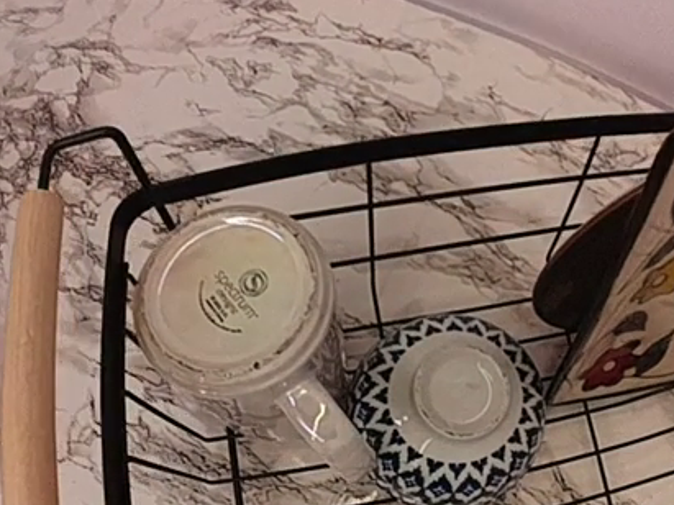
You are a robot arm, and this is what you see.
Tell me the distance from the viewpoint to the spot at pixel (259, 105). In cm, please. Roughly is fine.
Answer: About 46 cm
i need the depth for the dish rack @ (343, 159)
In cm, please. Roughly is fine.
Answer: About 25 cm
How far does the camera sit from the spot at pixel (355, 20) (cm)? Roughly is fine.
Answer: About 51 cm
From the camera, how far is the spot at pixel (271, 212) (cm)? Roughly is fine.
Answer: About 24 cm
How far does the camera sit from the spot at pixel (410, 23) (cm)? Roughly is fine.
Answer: About 50 cm
